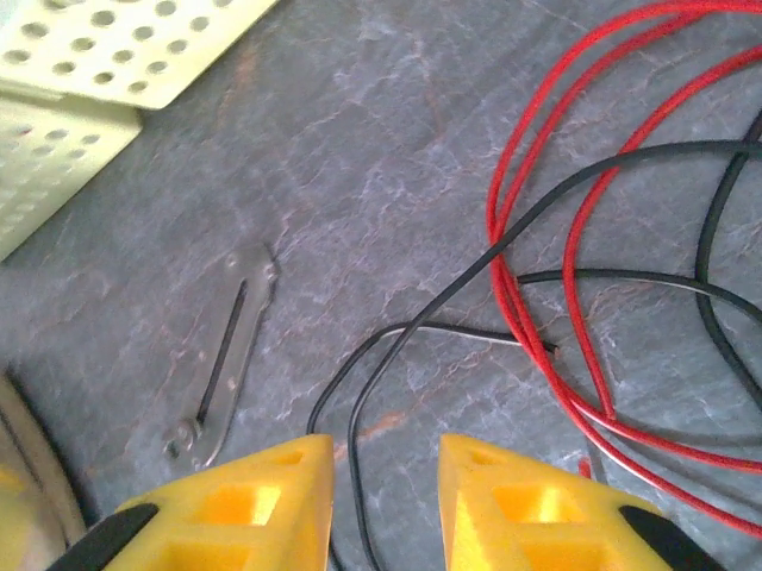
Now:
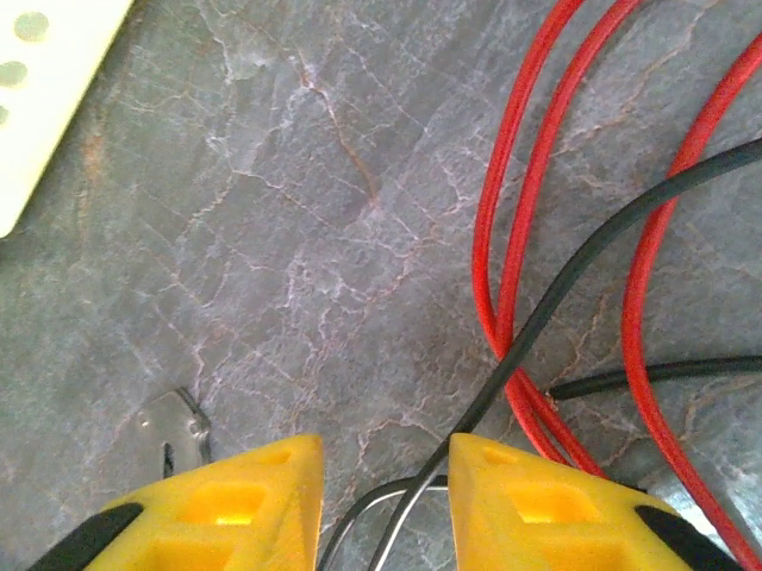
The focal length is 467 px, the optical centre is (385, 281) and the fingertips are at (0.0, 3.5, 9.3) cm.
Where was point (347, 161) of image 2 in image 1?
[427, 109]
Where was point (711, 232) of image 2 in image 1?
[631, 197]
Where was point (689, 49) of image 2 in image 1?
[645, 88]
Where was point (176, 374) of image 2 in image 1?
[265, 232]
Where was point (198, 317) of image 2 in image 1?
[293, 194]
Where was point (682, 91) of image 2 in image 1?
[635, 111]
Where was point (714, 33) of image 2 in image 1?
[659, 82]
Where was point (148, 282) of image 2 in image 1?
[262, 164]
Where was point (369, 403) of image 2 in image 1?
[399, 271]
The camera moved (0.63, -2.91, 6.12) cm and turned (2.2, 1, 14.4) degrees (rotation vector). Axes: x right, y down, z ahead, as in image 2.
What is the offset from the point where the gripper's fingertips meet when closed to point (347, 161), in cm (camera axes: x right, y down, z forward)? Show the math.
Match in image 1: (427, 109)
Lens distortion: small
Corrected for the turn = (427, 109) rotated by (-2.2, -1, -14.4) degrees = (377, 125)
Parallax in y = 125 − 161 = -36 px
Pixels from centre = 125 − 281 = -156 px
Depth = (focal length × move down − pixels from centre × move ahead) ÷ parallax = (467 × (-2.91) − (-156) × 6.12) ÷ (-36) = (-1358.97 − (-954.72)) ÷ (-36) = -404.25 ÷ (-36) = 11.2 cm
Right of the camera = (x − centre x) × depth ÷ focal length = (347 − 385) × 11.2 ÷ 467 = -0.9 cm
Down from the camera = (y − centre y) × depth ÷ focal length = (161 − 281) × 11.2 ÷ 467 = -2.9 cm
From the fingertips = (right, down, depth) − fingertips = (-0.9, -2.9, 11.2) − (0.0, 3.5, 9.3) = (-0.9, -6.4, 1.9) cm
Would the fingertips close on that exact spot? no
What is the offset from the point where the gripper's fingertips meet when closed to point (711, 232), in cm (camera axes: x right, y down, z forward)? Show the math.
Match in image 1: (631, 197)
Lens distortion: small
Corrected for the turn = (631, 197) rotated by (-2.2, -1, -14.4) degrees = (593, 159)
Parallax in x = 593 − 711 = -118 px
Pixels from centre = 593 − 385 = 208 px
Depth = (focal length × move right − pixels from centre × move ahead) ÷ parallax = (467 × 0.63 − 208 × 6.12) ÷ (-118) = (294.21 − 1272.96) ÷ (-118) = -978.75 ÷ (-118) = 8.3 cm
Right of the camera = (x − centre x) × depth ÷ focal length = (711 − 385) × 8.3 ÷ 467 = 5.8 cm
Down from the camera = (y − centre y) × depth ÷ focal length = (232 − 281) × 8.3 ÷ 467 = -0.9 cm
From the fingertips = (right, down, depth) − fingertips = (5.8, -0.9, 8.3) − (0.0, 3.5, 9.3) = (5.8, -4.4, -1.0) cm
Would the fingertips close on that exact spot? no
